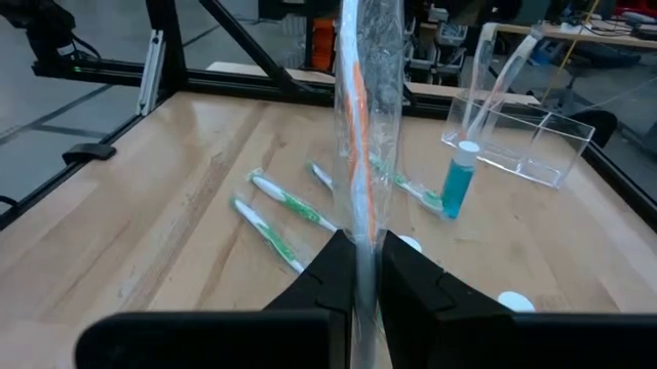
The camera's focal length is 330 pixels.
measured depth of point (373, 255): 3.7 inches
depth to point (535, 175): 18.5 inches
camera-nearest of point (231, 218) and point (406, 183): point (231, 218)
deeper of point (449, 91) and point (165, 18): point (449, 91)
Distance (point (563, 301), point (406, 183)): 8.1 inches
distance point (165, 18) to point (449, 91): 21.8 inches
